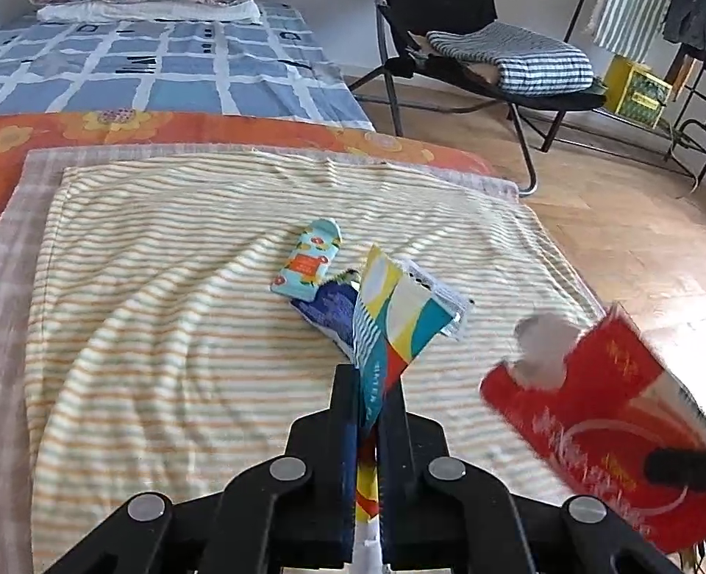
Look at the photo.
Query: What is the depth value of pixel <326, 335>?
(A) 35.2 cm
(B) 109.1 cm
(C) 61.9 cm
(D) 20.0 cm
Result: A
Query: Say the depth of pixel <170, 317>.
(A) 32.0 cm
(B) 70.3 cm
(C) 14.5 cm
Result: A
Query: Estimate, in the real 3D scene, the distance from pixel <671, 451> to pixel <604, 34>.
(A) 201.6 cm
(B) 306.4 cm
Result: A
Query: Length of the straight line joining pixel <350, 257> and pixel <170, 317>?
(A) 36.4 cm
(B) 149.3 cm
(C) 73.8 cm
(D) 18.0 cm
Result: D
